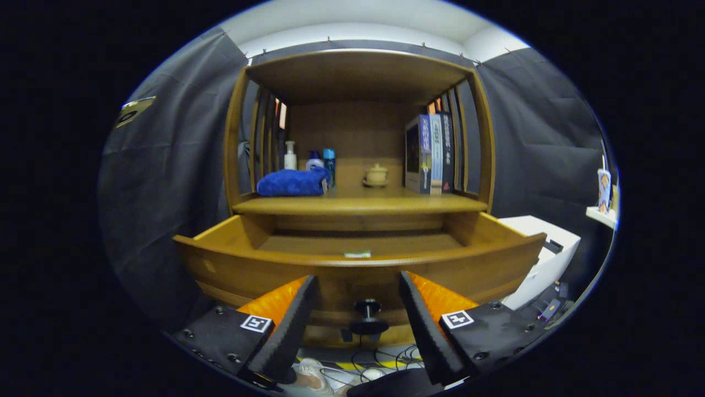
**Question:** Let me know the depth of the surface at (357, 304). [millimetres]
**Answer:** Roughly 161 millimeters from the viewpoint.

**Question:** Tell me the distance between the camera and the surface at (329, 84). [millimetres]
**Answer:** About 432 millimeters from the camera.

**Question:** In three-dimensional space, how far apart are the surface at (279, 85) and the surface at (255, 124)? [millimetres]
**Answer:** About 184 millimeters, straight-line.

